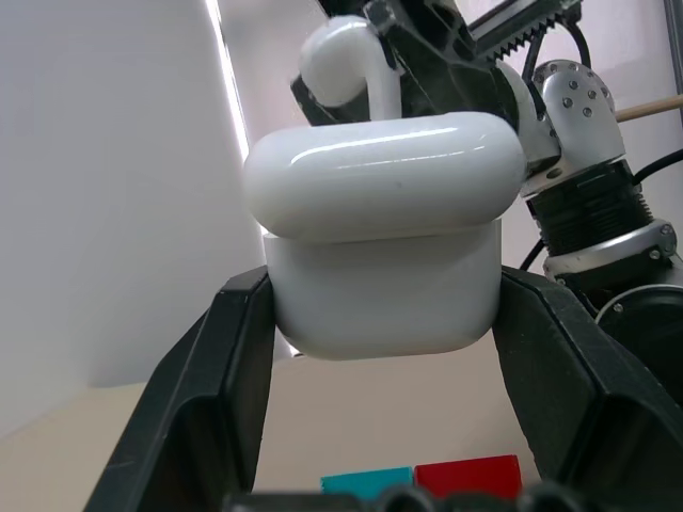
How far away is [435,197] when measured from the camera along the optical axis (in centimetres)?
6.9

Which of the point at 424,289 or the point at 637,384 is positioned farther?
the point at 424,289

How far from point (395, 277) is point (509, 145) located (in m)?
0.032

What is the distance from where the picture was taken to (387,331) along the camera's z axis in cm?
8.7

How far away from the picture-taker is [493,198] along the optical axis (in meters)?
0.070

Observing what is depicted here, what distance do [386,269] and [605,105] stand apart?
0.220 metres

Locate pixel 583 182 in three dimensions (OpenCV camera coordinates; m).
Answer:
(0.132, -0.041, 0.229)

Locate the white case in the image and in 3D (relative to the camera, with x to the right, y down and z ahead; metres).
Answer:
[384,251], at (0.008, -0.001, 0.081)

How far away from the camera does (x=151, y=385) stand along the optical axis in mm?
62

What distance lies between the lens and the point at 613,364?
6.1 cm

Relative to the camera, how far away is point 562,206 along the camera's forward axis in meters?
0.239

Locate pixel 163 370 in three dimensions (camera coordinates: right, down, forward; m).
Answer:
(-0.027, 0.017, 0.064)

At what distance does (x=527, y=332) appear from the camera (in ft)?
0.252

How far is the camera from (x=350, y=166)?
6.8 cm

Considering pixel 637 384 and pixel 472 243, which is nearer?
pixel 637 384

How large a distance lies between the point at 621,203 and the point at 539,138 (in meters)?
0.058

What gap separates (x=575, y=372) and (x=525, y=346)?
1.6cm

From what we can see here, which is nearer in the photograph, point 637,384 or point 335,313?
point 637,384
